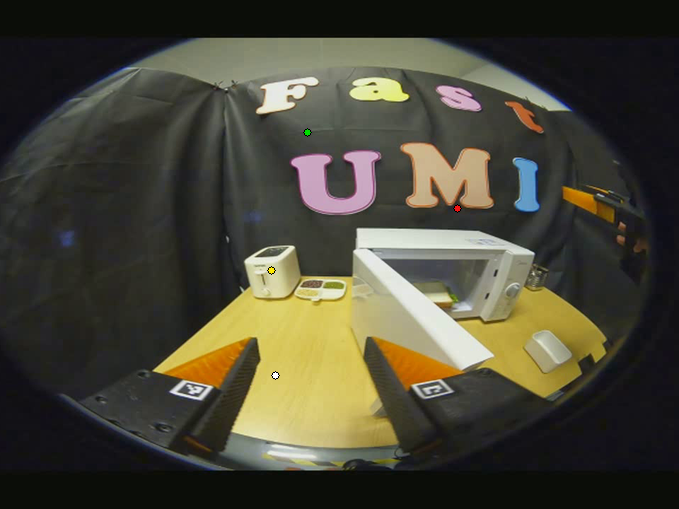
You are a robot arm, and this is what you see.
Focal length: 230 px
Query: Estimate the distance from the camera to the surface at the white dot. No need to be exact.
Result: Estimated at 37 centimetres.
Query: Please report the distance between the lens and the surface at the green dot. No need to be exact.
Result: Looks like 71 centimetres.
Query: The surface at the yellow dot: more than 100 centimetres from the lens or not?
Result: Nope
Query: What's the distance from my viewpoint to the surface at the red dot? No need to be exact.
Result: I'd say 73 centimetres.
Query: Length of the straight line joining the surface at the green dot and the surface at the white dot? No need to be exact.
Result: They're about 85 centimetres apart.
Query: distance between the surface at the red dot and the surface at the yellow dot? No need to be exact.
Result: Estimated: 69 centimetres.
